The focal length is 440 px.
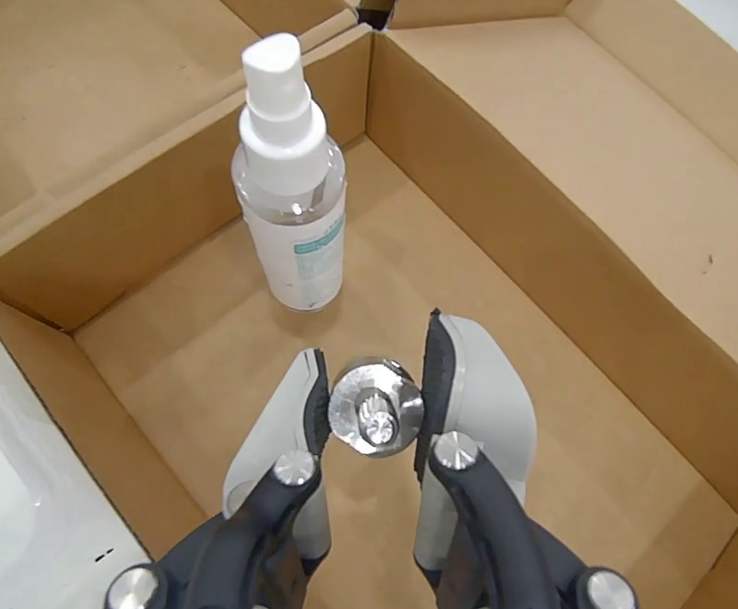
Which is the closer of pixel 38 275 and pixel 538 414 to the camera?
pixel 38 275

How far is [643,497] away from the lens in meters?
0.21

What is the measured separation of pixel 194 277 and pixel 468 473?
202 mm

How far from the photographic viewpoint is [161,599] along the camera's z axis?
6.6 cm

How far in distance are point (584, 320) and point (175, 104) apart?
27.0 cm

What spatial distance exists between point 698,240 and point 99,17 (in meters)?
0.39

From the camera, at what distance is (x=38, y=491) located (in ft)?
0.38

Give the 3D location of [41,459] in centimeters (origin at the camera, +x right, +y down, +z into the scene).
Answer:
(-9.1, 4.3, 11.9)

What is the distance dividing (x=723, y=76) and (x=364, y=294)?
30.3cm

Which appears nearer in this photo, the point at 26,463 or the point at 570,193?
the point at 26,463

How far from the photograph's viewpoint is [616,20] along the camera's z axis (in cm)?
32.5

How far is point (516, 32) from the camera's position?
0.28m

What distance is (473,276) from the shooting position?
0.820 ft

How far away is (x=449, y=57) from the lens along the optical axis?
0.749 feet

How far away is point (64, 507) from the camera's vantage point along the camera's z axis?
11.5 centimetres

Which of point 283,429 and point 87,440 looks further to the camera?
point 87,440

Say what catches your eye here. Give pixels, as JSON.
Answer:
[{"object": "clear spray bottle", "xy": [291, 196]}, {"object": "silver bolt", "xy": [374, 415]}]

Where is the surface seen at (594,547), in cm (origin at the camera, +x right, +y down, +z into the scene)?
(11.1, 12.0, 19.8)
